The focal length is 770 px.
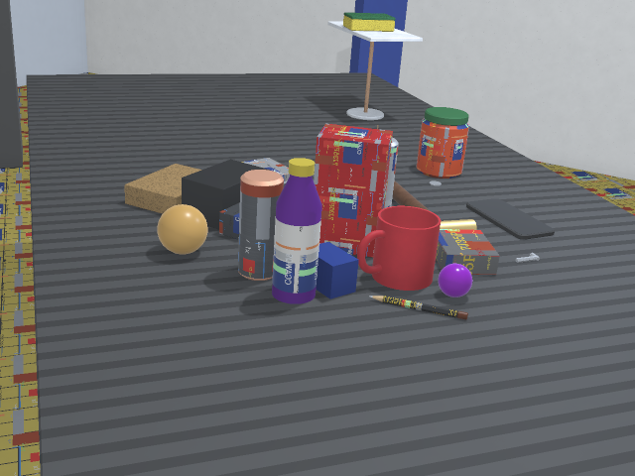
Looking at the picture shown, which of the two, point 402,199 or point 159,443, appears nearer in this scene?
point 159,443

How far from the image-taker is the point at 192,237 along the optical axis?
1.002 m

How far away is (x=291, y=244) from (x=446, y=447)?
12.13 inches

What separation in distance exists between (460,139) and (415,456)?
2.637 feet

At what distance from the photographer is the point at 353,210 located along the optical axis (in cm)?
104.4

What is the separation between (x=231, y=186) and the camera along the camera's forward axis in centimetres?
110.6

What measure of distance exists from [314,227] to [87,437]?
351mm

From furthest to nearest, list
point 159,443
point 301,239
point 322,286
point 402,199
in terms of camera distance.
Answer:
1. point 402,199
2. point 322,286
3. point 301,239
4. point 159,443

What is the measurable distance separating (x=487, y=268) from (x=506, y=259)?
2.75 inches

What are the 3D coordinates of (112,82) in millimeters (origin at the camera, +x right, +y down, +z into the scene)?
(-514, -390, 1923)

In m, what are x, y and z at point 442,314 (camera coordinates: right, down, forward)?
(0.150, 0.093, 0.926)

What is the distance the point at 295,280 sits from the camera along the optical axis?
35.99 inches

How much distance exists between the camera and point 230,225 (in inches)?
42.87

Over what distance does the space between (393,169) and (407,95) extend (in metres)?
0.929

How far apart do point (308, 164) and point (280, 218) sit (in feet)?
0.235

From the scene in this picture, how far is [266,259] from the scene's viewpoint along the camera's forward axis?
0.963 meters

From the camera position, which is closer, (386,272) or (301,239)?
(301,239)

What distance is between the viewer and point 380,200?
3.386ft

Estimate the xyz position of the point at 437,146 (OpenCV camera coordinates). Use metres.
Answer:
(0.214, -0.164, 1.377)

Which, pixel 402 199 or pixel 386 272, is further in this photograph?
pixel 402 199

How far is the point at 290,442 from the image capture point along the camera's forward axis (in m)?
0.689

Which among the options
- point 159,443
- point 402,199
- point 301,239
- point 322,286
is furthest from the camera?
point 402,199

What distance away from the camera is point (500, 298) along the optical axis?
977mm
